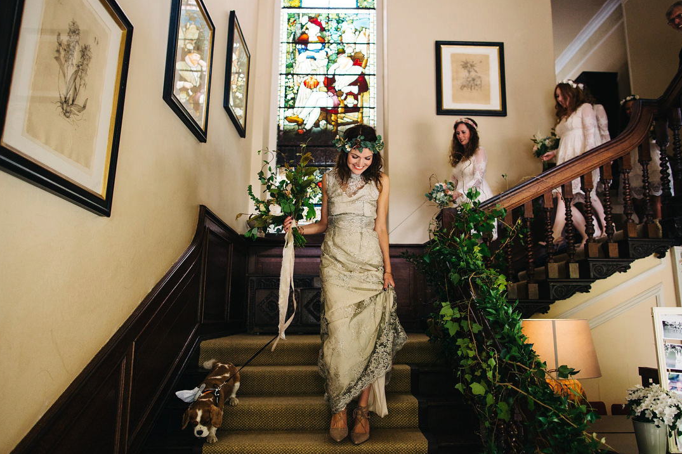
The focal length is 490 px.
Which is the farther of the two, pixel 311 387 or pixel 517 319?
pixel 311 387

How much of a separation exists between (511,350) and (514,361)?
49 mm

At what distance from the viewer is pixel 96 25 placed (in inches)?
78.1

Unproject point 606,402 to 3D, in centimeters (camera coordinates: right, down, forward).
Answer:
(213, 141, 393)

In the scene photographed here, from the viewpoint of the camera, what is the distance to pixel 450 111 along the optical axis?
5.48m

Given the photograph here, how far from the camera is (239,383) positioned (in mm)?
2924

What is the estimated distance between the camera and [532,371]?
6.77ft

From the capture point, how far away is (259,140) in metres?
5.29

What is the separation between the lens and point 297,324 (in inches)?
164

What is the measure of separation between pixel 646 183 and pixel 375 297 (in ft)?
7.92

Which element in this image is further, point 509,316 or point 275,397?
point 275,397

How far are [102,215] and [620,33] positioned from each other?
7.42m

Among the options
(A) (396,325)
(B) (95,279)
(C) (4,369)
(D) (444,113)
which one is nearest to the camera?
(C) (4,369)

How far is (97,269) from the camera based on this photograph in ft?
6.71

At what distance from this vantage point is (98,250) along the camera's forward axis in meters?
2.05

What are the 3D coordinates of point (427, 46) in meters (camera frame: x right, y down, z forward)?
(1.01, -2.09, 5.66)

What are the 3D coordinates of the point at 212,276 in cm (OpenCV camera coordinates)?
(-91, 35, 351)

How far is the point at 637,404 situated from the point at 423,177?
11.6 ft

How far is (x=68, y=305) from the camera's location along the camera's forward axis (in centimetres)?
185

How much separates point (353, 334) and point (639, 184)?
311 centimetres

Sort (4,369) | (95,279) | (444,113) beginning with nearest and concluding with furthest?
(4,369)
(95,279)
(444,113)

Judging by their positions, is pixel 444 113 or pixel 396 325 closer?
pixel 396 325

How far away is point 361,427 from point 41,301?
5.31 feet
